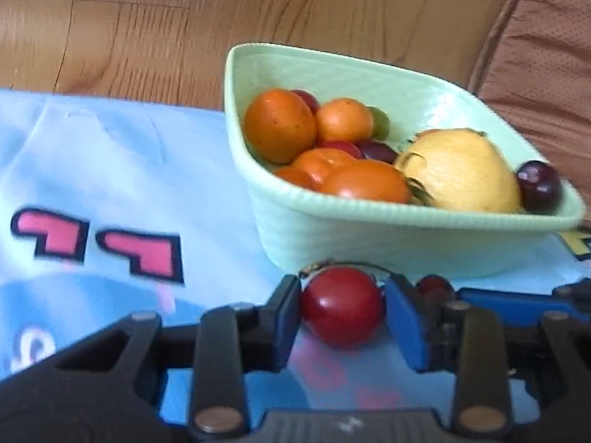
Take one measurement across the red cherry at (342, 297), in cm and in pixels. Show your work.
Actual size ≈ 2.9 cm
Edge pixels: (342, 266), (342, 349)
Size in the image = 349 − 266 = 83 px
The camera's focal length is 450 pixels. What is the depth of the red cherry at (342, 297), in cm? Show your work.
Depth = focal length × actual size / size in the image = 450 × 2.9 / 83 = 15.7 cm
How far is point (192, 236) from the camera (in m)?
0.18
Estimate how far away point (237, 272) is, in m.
0.17
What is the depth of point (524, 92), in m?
0.38
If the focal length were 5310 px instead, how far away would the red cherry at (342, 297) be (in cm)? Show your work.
Depth = focal length × actual size / size in the image = 5310 × 2.9 / 83 = 185.5 cm
